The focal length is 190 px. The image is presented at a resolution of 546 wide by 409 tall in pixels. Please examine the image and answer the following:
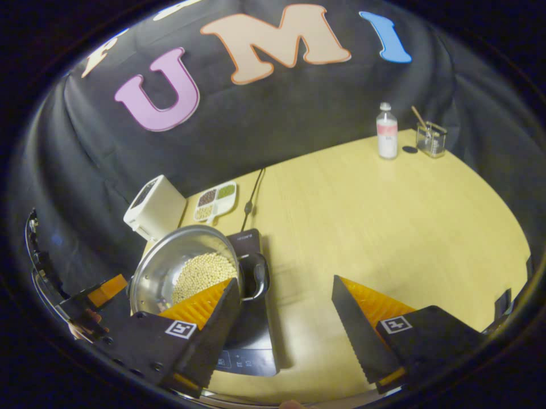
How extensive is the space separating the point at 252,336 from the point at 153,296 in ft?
0.716

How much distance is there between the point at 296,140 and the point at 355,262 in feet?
1.505

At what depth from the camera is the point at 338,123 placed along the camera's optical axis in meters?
0.518

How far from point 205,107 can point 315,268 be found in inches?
21.94

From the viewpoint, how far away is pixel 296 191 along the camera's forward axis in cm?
49.6

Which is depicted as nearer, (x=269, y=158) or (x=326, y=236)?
(x=326, y=236)

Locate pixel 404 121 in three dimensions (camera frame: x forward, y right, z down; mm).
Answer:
(496, 500, -371)

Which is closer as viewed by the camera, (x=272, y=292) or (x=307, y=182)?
(x=272, y=292)

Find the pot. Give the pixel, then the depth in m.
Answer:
(168,264), 0.314 m

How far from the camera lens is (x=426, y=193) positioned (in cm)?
32.5

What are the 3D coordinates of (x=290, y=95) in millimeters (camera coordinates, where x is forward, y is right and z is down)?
(440, 45, -363)

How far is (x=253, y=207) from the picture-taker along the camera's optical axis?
1.689 feet

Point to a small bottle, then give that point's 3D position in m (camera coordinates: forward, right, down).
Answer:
(387, 132), at (0.387, 0.307, -0.228)

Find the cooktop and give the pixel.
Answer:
(252, 346)

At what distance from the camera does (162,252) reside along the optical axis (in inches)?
12.16

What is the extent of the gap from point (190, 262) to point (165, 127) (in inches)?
18.59

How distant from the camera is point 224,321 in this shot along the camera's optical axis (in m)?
0.089

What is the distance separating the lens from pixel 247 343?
192 mm

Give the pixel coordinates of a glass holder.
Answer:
(431,139)

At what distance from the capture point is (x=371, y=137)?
56.9 centimetres

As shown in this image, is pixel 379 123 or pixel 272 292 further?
pixel 379 123
